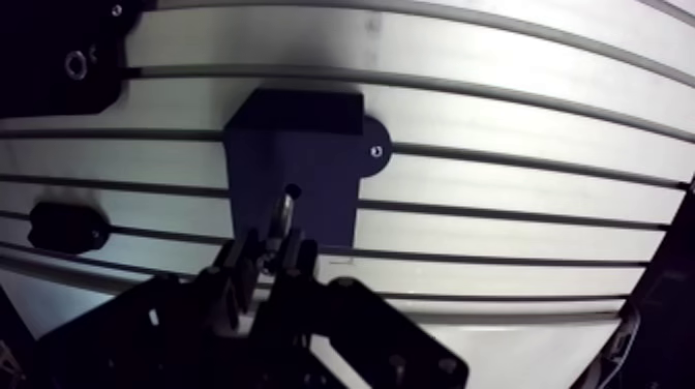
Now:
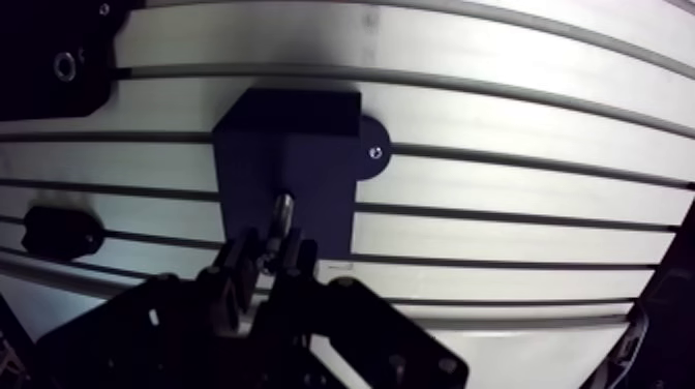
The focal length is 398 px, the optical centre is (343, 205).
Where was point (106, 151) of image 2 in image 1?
[114, 148]
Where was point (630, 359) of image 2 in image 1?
[622, 355]
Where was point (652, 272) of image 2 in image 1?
[643, 270]
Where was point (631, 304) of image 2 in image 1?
[623, 301]
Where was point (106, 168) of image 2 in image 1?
[114, 164]
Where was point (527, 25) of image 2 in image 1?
[522, 31]
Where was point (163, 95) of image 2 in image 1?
[173, 95]
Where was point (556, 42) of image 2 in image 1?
[550, 48]
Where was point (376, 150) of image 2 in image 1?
[377, 149]
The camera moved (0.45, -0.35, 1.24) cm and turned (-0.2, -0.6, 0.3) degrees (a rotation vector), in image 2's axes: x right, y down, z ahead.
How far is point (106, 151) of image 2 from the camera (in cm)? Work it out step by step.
In image 1: (114, 148)
Lens distortion: too large to triangulate
Depth ~ 27.6 cm
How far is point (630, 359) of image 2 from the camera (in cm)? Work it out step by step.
In image 1: (622, 355)
Lens distortion: too large to triangulate
Depth ~ 37.4 cm
